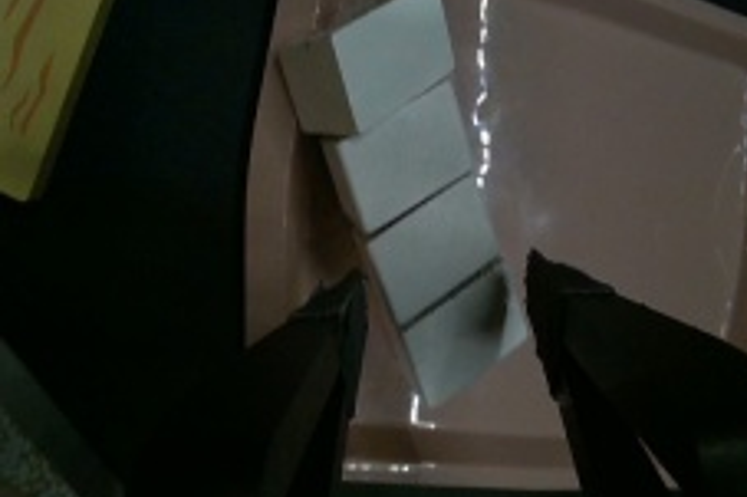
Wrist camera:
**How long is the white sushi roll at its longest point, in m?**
approx. 0.039 metres

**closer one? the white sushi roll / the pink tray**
the white sushi roll

